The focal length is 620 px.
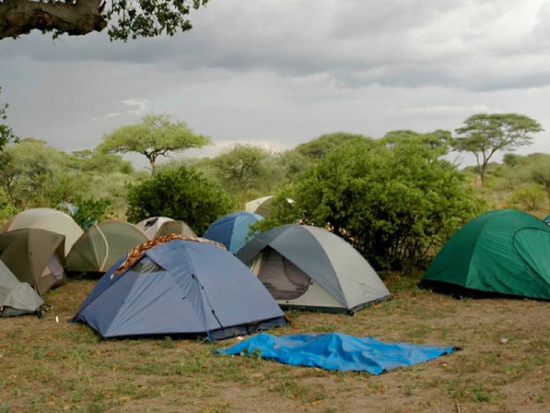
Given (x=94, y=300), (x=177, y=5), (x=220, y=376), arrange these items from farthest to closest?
(x=177, y=5), (x=94, y=300), (x=220, y=376)

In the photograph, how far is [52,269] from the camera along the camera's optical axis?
12.2m

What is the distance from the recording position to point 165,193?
18324mm

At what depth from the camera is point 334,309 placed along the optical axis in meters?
9.16

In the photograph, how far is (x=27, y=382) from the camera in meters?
6.08

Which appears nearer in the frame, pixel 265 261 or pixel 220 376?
pixel 220 376

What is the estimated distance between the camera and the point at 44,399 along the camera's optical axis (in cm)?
548

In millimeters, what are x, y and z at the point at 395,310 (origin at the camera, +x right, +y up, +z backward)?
(1832, -1573, -9376)

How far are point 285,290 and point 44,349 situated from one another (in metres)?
3.68

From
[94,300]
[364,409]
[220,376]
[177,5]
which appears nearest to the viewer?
[364,409]

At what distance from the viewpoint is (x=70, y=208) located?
2019 centimetres

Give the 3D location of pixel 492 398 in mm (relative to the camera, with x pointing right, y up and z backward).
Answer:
(1783, -1575, -5052)

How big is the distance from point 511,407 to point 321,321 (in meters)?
4.04

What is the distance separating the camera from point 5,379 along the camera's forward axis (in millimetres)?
6172

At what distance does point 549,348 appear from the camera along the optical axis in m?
6.68

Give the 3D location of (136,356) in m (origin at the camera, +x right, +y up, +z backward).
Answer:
(-1.55, -1.68, -7.00)

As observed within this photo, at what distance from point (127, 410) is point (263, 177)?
33692 millimetres

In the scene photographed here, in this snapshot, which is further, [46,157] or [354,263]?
[46,157]

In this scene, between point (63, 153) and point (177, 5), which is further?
point (63, 153)

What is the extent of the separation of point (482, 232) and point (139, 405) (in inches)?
268

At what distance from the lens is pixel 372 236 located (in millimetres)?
12343

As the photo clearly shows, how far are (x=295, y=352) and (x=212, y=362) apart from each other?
2.91 ft

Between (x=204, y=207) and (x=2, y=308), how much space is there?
30.4 feet
